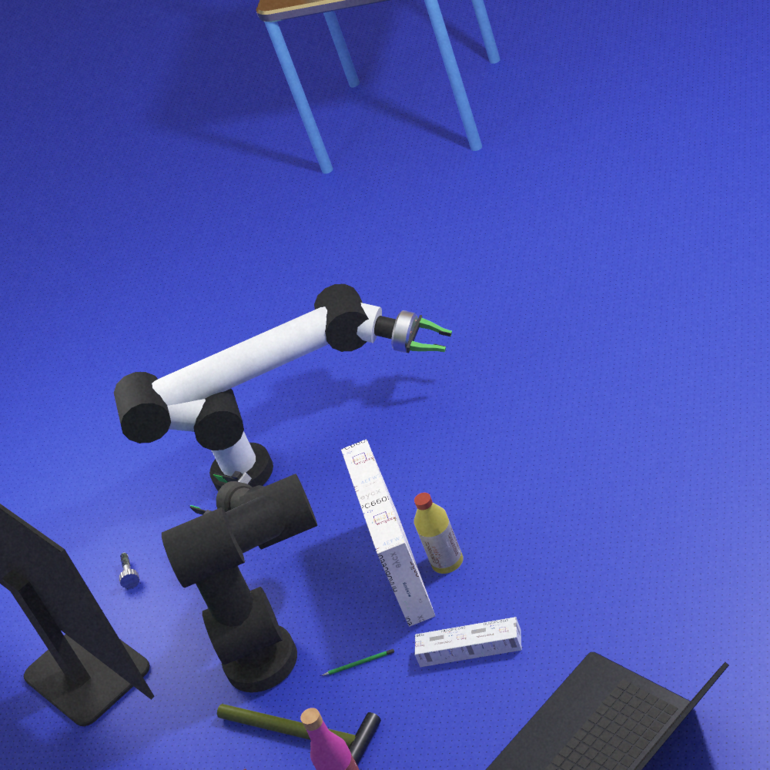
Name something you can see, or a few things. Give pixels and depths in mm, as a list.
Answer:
- bottle [326,744]: 2620 mm

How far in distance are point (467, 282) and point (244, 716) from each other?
1170 mm

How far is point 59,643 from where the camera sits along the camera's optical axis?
3031 mm

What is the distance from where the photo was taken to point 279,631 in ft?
9.720

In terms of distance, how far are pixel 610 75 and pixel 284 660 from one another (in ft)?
6.003

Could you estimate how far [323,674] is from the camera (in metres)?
2.957

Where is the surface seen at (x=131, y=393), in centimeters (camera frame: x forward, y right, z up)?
(321.8, -48.0, -1.7)

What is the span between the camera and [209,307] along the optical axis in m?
3.884

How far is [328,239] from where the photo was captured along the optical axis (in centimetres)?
394.7

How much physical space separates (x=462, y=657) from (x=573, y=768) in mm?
319

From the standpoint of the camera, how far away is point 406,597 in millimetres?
2942

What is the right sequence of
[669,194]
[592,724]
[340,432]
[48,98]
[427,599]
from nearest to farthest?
1. [592,724]
2. [427,599]
3. [340,432]
4. [669,194]
5. [48,98]

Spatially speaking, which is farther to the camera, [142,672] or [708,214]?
[708,214]

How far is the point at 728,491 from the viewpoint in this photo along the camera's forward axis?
3.002 meters

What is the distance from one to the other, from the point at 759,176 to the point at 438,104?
3.065ft

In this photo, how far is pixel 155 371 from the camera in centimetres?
376.3

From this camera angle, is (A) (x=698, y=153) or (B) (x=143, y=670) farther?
(A) (x=698, y=153)

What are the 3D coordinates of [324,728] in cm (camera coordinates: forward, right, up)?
(261.0, -9.3, -52.8)
